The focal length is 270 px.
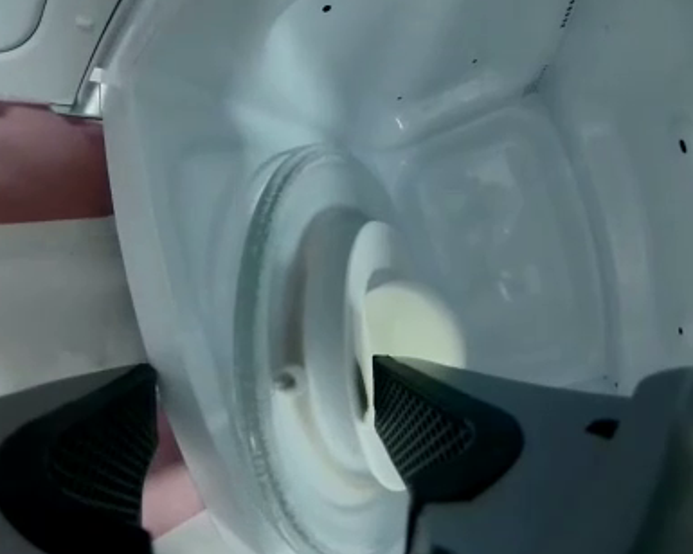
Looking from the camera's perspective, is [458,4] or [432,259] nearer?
[458,4]

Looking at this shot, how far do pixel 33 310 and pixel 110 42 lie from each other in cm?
9.5

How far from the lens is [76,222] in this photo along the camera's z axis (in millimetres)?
69

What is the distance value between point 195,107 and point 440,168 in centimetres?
24.4

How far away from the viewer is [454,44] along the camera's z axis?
140 millimetres

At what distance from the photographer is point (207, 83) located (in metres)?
0.075

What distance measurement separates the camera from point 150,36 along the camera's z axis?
0.148 ft

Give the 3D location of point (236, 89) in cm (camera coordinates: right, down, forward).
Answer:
(-4.1, -7.6, 8.7)

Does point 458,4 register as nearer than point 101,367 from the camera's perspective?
No

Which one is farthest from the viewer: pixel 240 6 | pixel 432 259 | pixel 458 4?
pixel 432 259

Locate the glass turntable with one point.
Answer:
[288, 371]

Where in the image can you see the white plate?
[420, 326]

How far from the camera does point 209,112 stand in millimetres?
81

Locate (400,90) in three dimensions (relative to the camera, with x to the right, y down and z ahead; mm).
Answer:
(49, -138, 183)

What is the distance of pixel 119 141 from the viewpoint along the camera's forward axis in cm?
6.0

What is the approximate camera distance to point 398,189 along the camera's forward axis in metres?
0.276

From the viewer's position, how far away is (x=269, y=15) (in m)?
0.062

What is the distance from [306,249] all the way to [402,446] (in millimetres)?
82
